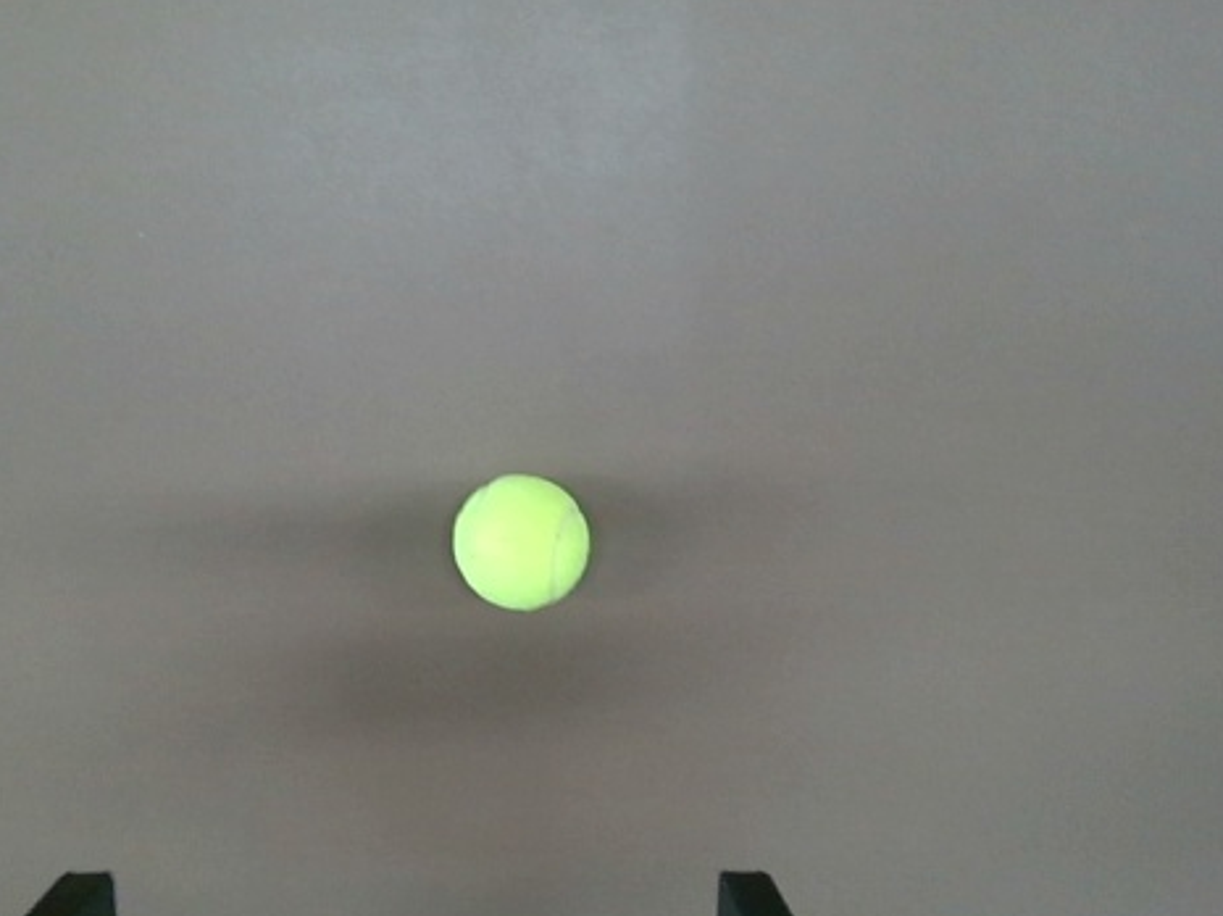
- is the ball thinner than 10 centimetres across
- yes
- How much distance separates the camera from the ball, in cm? Tell me briefly.
- The camera sees the ball at a depth of 48.0 centimetres.
